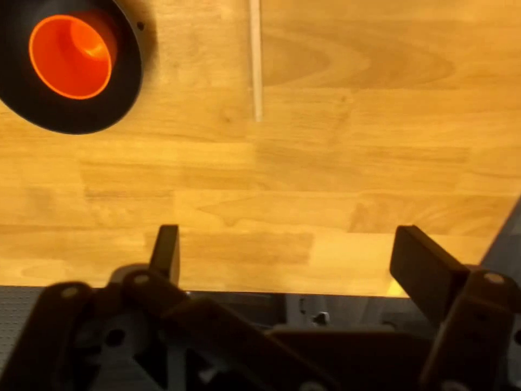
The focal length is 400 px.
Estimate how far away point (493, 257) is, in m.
1.576
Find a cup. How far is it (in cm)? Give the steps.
Pixel: (70, 57)
Opposite edges: (30, 60), (116, 52)
Size in pixels = sqrt((116 - 30)^2 + (60 - 52)^2) = 86 px
Real size: about 9.2 cm
Depth = focal length * real size / size in pixels = 400 * 9.2 / 86 = 42.8 cm
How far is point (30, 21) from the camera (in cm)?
44.4
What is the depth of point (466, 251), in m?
0.620
